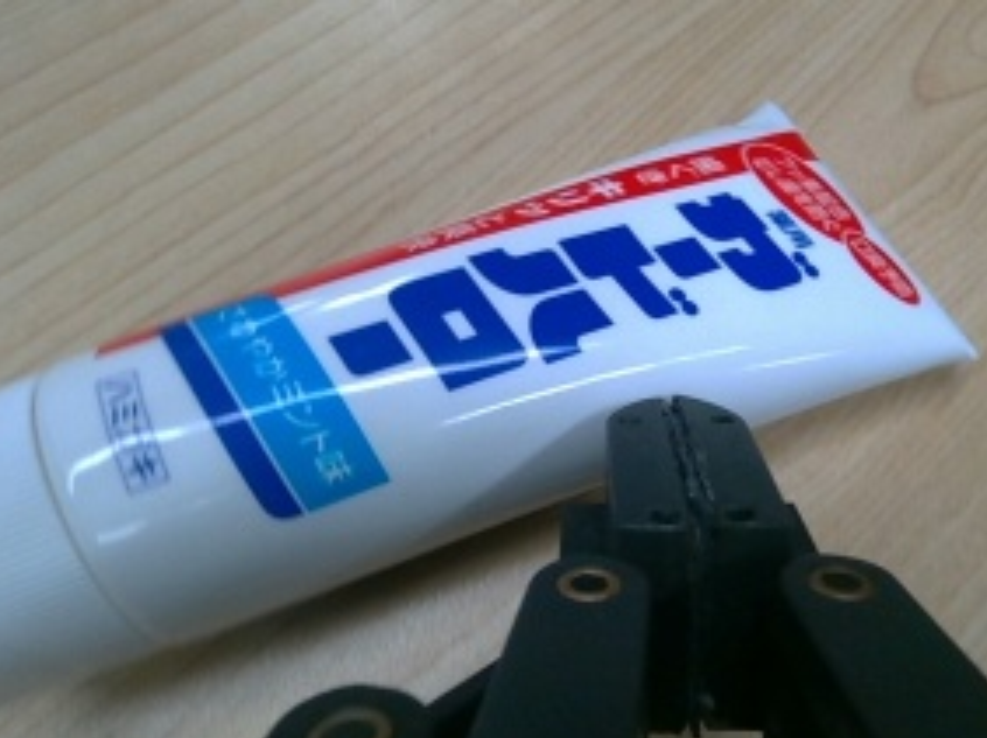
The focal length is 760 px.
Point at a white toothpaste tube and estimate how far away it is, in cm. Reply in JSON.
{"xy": [292, 438], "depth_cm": 9.8}
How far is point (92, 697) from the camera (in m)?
0.110
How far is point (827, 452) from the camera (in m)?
0.128
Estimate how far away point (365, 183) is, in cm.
14.5
